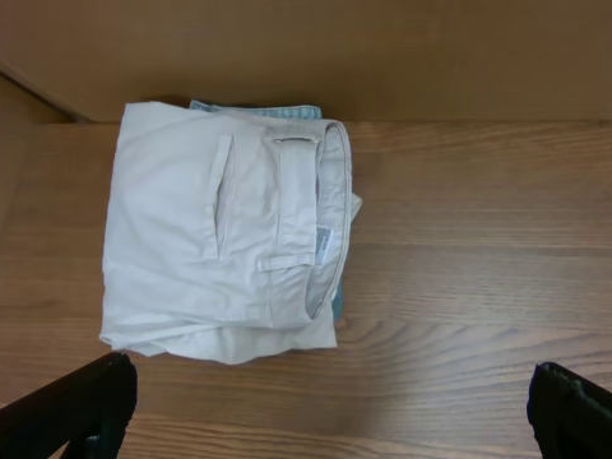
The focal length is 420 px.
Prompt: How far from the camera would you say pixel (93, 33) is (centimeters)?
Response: 40.8

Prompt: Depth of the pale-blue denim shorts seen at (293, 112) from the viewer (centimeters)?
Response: 48.4

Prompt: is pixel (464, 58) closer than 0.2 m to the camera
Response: No

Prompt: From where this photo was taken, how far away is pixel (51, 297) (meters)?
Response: 0.542

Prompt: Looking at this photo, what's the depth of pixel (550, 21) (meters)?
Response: 0.330

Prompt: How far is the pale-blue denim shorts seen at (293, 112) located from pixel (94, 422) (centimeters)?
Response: 43.7

